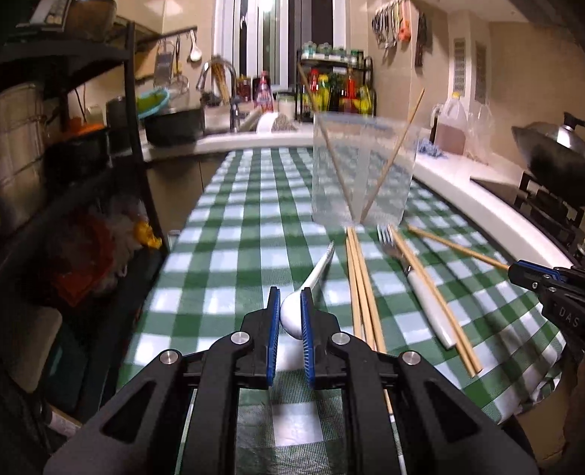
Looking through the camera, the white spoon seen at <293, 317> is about 11.5cm away.
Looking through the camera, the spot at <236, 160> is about 63.5cm away.
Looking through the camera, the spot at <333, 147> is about 26.8cm away.
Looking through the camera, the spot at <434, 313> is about 18.0cm away.
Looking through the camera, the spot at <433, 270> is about 24.4cm away.
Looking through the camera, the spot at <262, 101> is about 104.3cm away.
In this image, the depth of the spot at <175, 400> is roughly 5.1cm.
